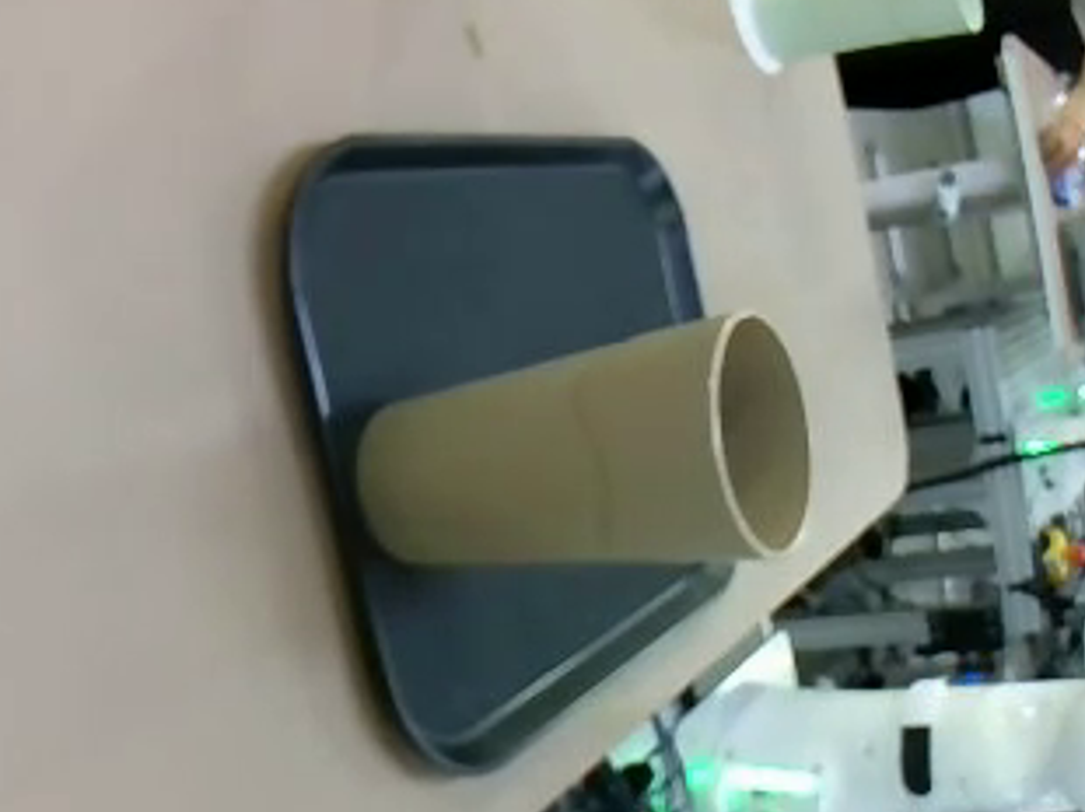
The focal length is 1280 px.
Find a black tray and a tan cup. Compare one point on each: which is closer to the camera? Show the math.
Black tray: at (456, 264), depth ~ 55.1 cm
Tan cup: at (649, 449), depth ~ 40.6 cm
Depths: 40.6 < 55.1
Closer: tan cup
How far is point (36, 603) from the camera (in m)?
0.352
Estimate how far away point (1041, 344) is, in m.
2.442
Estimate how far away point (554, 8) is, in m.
0.650
